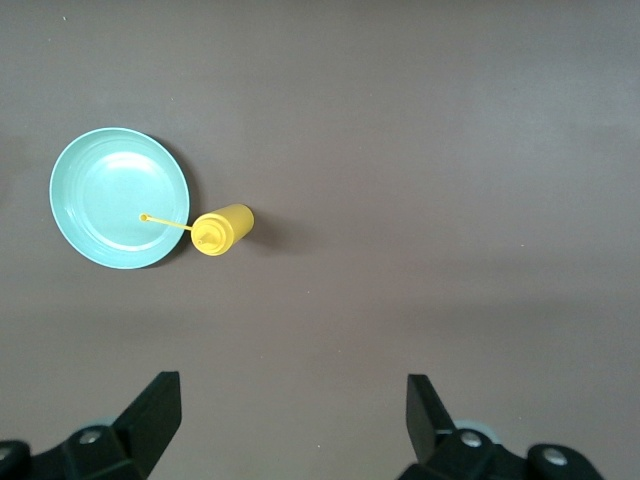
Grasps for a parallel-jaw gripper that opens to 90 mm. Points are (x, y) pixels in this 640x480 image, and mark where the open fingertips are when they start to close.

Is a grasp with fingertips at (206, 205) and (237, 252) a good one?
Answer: Yes

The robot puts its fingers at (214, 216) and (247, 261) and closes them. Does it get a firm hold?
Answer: No

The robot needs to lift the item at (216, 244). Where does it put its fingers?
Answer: [[204, 205], [233, 256]]

